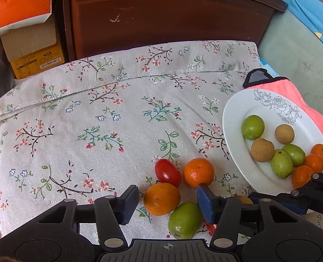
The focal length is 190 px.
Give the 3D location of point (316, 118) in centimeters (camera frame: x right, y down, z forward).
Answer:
(27.5, -2.8, 24.9)

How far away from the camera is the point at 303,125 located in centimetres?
24.4

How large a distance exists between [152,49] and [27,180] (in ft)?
0.798

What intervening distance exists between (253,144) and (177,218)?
0.121 meters

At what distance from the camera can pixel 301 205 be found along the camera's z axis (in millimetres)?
112

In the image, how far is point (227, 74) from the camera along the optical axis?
12.76 inches

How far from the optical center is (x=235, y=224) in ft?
0.226

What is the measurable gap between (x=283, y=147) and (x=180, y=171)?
13.6 centimetres

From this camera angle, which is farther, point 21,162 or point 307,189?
point 21,162

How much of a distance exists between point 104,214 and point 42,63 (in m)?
0.413

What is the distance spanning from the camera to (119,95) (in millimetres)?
244

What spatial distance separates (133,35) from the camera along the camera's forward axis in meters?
0.269

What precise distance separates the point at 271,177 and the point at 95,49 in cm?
30.5

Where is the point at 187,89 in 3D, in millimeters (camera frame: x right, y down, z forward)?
(37, -62, 268)

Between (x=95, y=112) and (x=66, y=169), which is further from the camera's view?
(x=95, y=112)

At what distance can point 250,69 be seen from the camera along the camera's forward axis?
367 millimetres

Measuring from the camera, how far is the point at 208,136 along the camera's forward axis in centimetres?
21.6

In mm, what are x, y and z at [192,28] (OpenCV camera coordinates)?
(55, -188, 300)

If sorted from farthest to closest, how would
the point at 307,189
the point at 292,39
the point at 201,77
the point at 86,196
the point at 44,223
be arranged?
1. the point at 292,39
2. the point at 201,77
3. the point at 86,196
4. the point at 307,189
5. the point at 44,223

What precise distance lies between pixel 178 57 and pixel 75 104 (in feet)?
0.573

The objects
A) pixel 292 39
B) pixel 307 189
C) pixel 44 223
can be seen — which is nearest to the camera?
pixel 44 223

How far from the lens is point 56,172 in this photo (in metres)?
0.164
